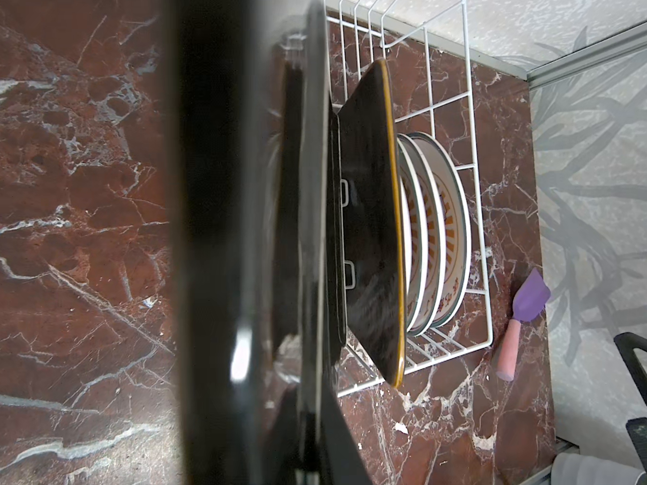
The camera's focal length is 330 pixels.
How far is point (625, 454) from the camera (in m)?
0.596
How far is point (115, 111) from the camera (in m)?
0.324
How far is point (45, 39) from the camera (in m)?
0.303
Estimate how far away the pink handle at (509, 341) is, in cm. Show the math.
Physical size ≈ 10.4 cm
Opposite edges: (504, 380), (513, 319)
Apparent size = √((513 − 504)² + (380 − 319)²) = 62 px
Depth = focal length × physical size / apparent size = 330 × 10.4 / 62 = 55.4 cm
